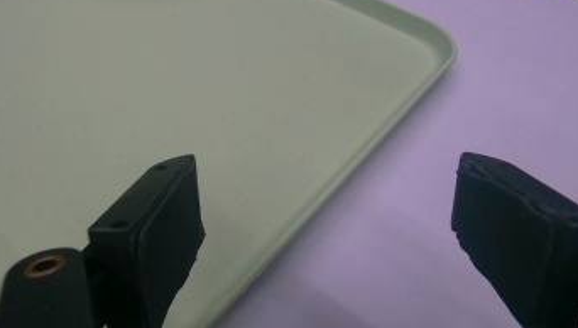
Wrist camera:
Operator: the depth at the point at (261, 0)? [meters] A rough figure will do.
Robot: The camera is 0.26 meters from the point at (261, 0).
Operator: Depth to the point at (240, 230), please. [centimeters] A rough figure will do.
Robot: About 14 centimeters.
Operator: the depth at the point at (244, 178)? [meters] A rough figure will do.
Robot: Approximately 0.16 meters.
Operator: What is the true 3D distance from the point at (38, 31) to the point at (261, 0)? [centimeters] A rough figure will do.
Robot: Close to 14 centimeters.
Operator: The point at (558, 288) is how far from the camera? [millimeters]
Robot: Estimated at 68 millimeters.
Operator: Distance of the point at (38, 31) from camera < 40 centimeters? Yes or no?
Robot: Yes.
